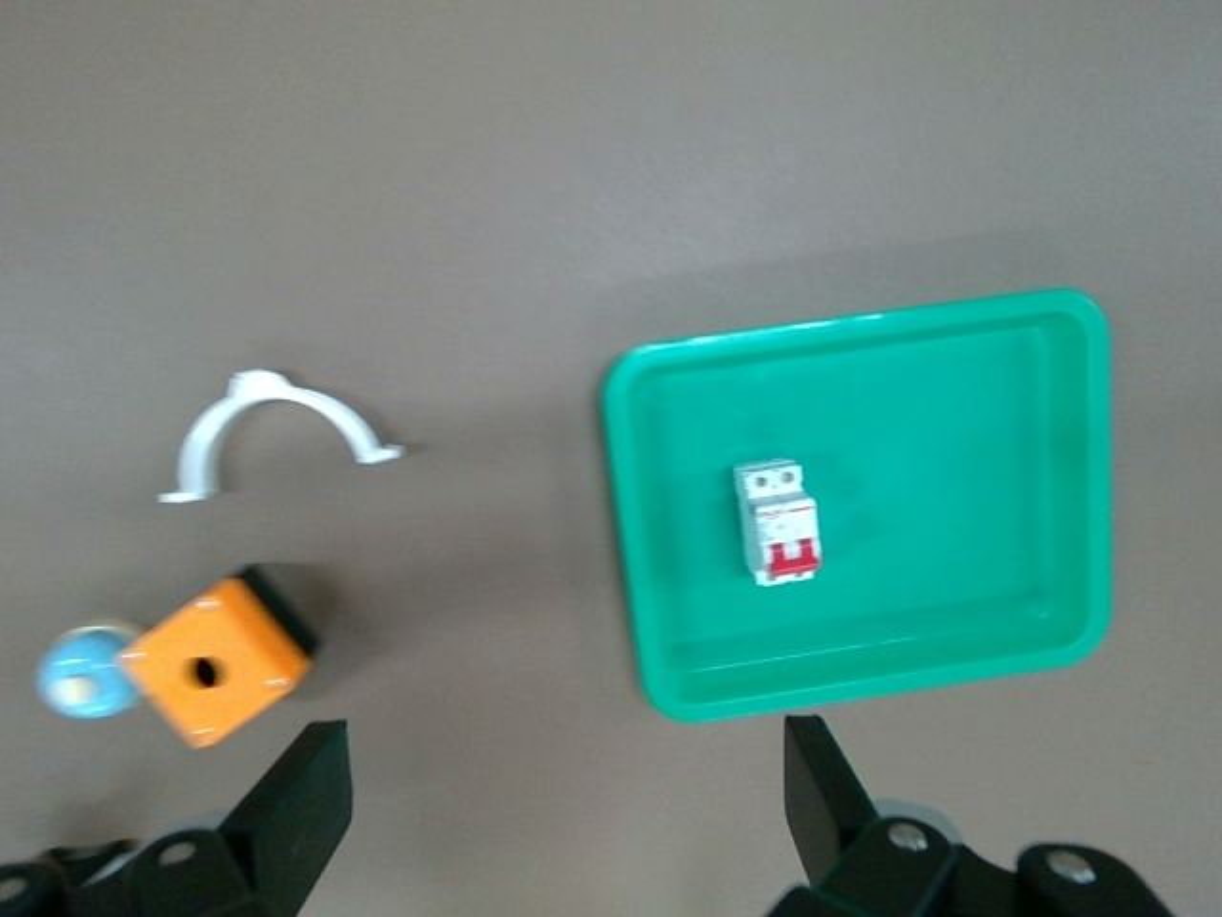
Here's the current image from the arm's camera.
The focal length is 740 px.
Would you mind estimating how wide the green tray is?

The width across the green tray works out to 0.332 m.

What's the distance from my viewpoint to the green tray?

Relative to the camera, the green tray sits at a depth of 0.508 m.

